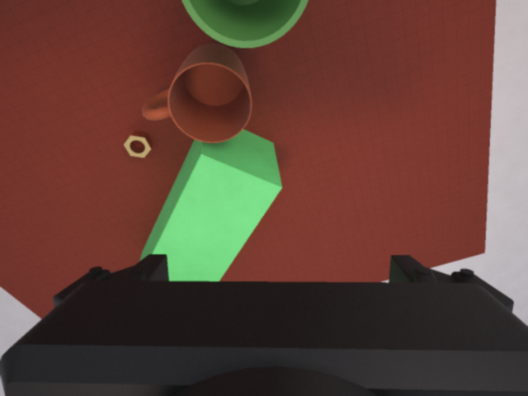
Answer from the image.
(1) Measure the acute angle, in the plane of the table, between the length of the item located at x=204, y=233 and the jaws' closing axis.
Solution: 60 degrees
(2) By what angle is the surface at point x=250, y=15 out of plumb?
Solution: 7 degrees
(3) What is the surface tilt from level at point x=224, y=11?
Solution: 83 degrees
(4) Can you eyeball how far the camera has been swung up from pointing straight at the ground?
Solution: 37 degrees
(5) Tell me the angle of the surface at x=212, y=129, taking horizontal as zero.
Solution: 88 degrees
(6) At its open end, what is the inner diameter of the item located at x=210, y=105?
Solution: 2.7 inches
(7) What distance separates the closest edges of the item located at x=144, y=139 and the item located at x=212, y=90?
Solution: 2.0 inches
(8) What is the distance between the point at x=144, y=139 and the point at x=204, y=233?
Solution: 4.9 inches
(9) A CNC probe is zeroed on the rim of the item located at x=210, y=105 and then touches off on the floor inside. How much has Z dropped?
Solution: 3.0 inches
